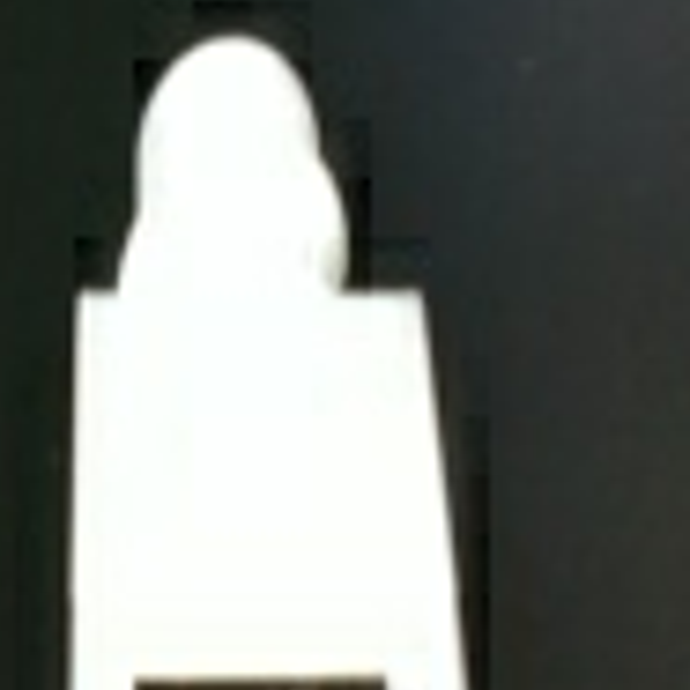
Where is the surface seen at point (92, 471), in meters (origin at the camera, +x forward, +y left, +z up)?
(0.095, 0.021, -0.006)

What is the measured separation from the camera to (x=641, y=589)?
139 millimetres

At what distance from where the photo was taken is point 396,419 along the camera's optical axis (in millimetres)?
88

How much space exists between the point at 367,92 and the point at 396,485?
0.08 metres

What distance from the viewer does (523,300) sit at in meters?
0.15

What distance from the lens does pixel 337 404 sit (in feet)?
0.29

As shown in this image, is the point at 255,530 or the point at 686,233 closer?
the point at 255,530

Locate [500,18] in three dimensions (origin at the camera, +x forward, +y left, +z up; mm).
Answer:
(175, -22, 26)

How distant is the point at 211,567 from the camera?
0.304ft

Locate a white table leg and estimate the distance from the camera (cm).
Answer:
[270, 671], 9.0 cm

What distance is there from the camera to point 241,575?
91 millimetres

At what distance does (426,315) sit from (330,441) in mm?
65

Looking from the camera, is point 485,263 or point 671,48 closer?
point 485,263

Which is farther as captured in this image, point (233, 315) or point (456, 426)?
point (456, 426)

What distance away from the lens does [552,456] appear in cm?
14.4

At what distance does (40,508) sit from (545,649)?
0.06m

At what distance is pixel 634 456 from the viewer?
0.15m

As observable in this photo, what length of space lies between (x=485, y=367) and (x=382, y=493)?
65mm
